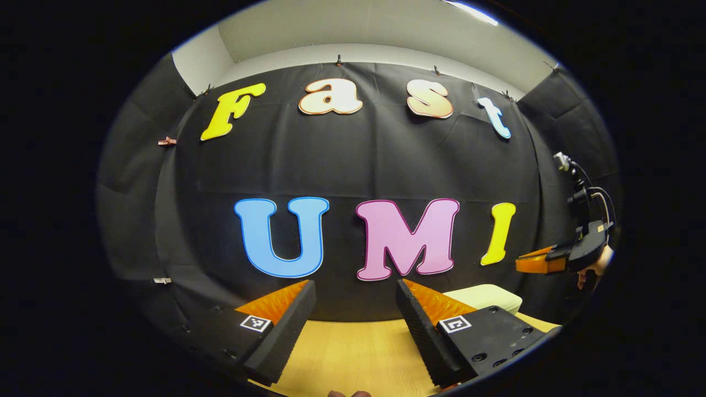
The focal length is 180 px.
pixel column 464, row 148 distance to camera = 53 cm
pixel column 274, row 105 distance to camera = 53 cm
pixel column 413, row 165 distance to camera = 54 cm
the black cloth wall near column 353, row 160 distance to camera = 53 cm
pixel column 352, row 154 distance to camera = 53 cm
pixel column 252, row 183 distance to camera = 50 cm
